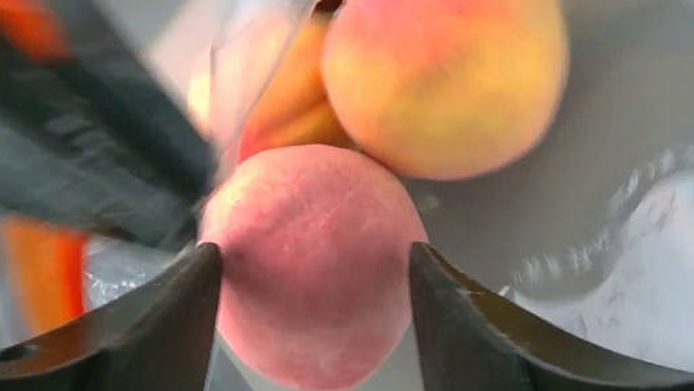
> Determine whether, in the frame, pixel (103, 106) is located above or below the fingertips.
Above.
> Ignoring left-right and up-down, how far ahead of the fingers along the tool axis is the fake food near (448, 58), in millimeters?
Approximately 42 millimeters.
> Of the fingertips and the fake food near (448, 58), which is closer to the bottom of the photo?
The fingertips.
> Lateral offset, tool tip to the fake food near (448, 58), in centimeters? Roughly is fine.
Right 4 centimeters.
